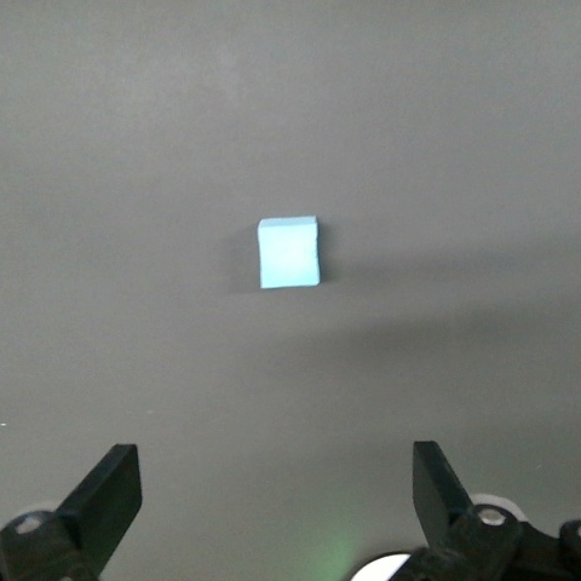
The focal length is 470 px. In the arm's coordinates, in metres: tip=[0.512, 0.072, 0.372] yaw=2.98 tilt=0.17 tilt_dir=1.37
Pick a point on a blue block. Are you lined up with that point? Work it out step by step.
Blue block: at (288, 253)
Where the gripper would land: (298, 276)
Gap right in the picture ≈ -0.009 m
Gap up in the picture ≈ 0.024 m
Picture right, in the arm's axes = (cos(yaw), sin(yaw)) = (cos(2.98), sin(2.98)) = (-0.987, 0.161)
Picture up, in the arm's axes = (-sin(yaw), cos(yaw)) = (-0.161, -0.987)
Move = gap right · picture right + gap up · picture up = -0.009 · (-0.987, 0.161) + 0.024 · (-0.161, -0.987) = (0.005, -0.025) m
New position = tip + move = (0.512, 0.072) + (0.005, -0.025) = (0.517, 0.047) m
Distance to move = √(0.005² + (-0.025)²) = 0.025 m
Lined up (within 0.02 m)? 0.025 ≥ 0.02, so no
